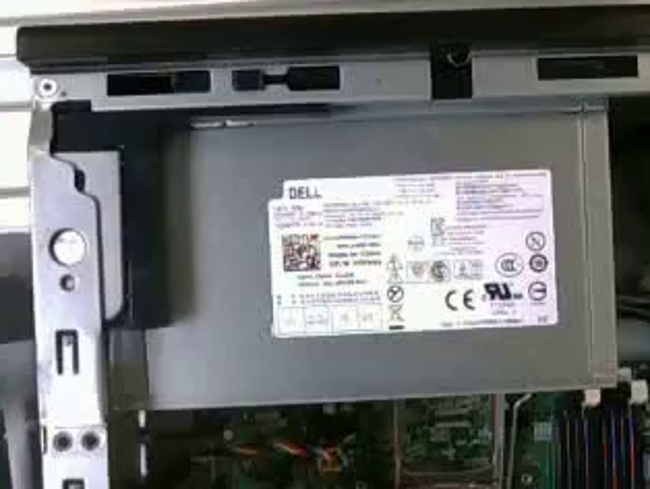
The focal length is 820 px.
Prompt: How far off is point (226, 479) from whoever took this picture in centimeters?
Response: 35.8cm

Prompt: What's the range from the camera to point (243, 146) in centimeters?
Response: 22.4cm

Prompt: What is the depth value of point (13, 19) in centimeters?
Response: 37.9cm

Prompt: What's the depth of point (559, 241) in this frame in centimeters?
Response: 22.6cm

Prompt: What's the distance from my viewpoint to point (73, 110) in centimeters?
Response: 21.2cm

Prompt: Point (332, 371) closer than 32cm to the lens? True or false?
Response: True

